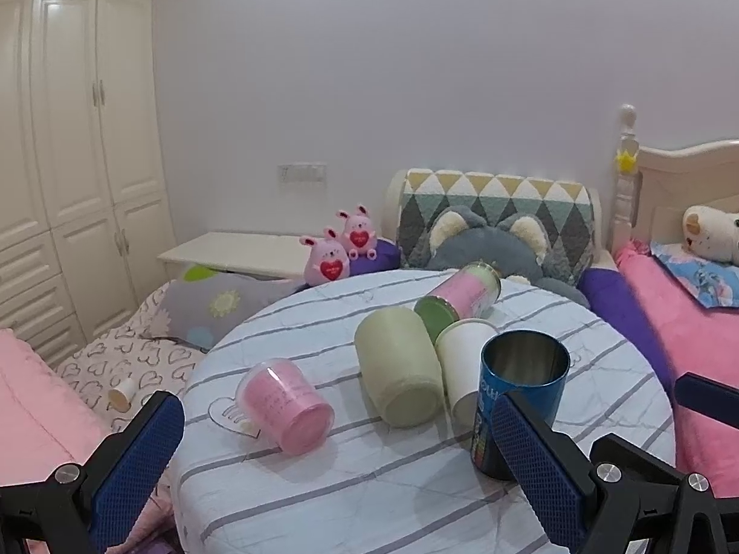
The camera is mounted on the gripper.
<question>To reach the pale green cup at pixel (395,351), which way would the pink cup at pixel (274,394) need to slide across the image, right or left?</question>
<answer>right</answer>
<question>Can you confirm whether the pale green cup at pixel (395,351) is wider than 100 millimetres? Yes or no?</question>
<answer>no</answer>
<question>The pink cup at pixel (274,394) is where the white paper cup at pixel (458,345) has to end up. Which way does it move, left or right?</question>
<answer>left</answer>
